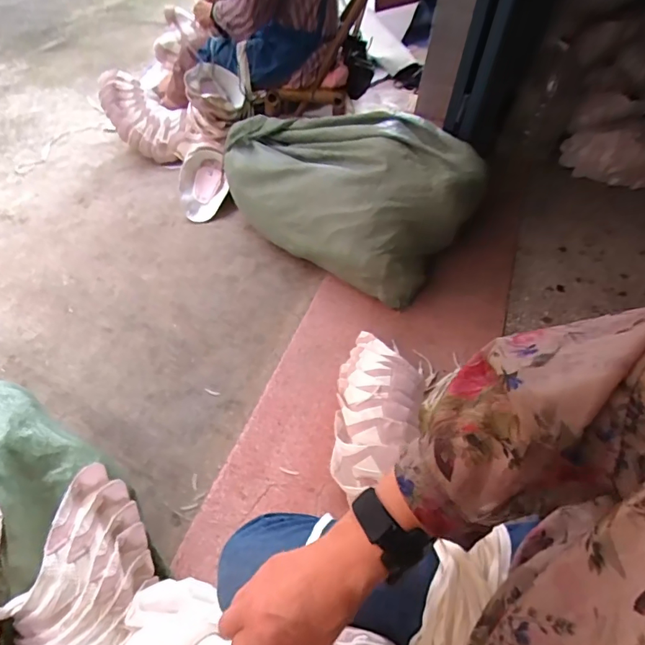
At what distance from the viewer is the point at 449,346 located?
45.89 inches

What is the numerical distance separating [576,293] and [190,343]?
1.120 metres

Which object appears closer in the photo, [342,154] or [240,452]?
[240,452]

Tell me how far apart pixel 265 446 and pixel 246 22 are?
141.8 centimetres

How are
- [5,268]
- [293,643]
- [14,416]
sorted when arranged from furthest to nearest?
1. [5,268]
2. [14,416]
3. [293,643]

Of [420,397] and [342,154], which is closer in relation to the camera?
[420,397]

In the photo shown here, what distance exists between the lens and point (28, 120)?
207.0cm

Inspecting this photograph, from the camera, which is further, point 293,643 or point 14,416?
point 14,416

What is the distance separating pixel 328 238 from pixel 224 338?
15.03 inches

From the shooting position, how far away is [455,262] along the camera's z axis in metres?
1.376

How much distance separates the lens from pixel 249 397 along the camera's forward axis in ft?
3.542

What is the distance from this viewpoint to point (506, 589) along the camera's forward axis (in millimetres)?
377

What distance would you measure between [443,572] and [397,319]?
0.873 meters

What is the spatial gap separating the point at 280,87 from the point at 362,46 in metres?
0.517

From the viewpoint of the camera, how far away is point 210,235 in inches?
58.47

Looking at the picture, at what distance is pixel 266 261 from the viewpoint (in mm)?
1398

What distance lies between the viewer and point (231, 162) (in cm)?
137.8

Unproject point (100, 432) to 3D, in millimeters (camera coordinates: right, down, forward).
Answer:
(-495, 246, 1016)

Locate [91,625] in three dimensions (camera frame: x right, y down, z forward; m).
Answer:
(-0.295, 0.387, 0.581)

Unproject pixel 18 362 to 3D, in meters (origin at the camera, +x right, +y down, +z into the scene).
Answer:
(-0.772, 0.102, 1.157)

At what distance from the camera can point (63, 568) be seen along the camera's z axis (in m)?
0.587

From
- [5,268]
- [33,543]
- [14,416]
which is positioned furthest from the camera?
[5,268]

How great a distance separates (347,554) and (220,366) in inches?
33.40
